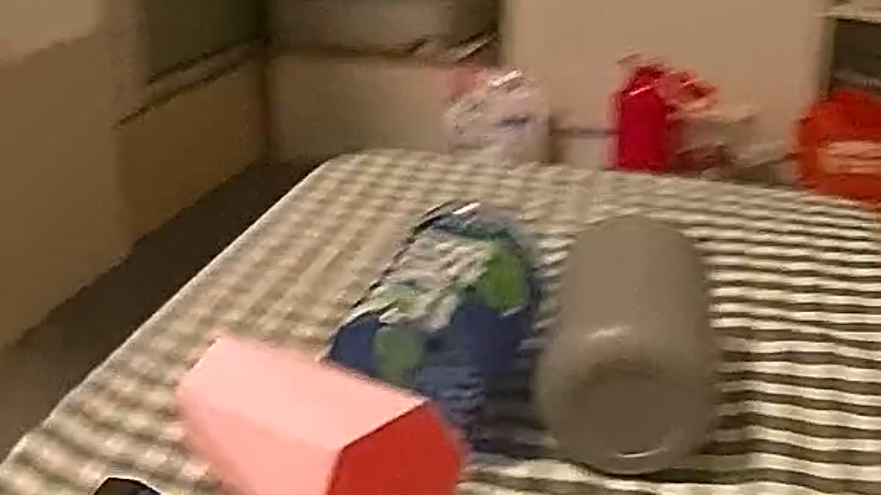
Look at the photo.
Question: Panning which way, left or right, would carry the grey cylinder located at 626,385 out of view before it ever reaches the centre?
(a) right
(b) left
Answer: b

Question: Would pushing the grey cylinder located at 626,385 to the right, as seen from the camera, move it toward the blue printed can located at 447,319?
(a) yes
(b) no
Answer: b

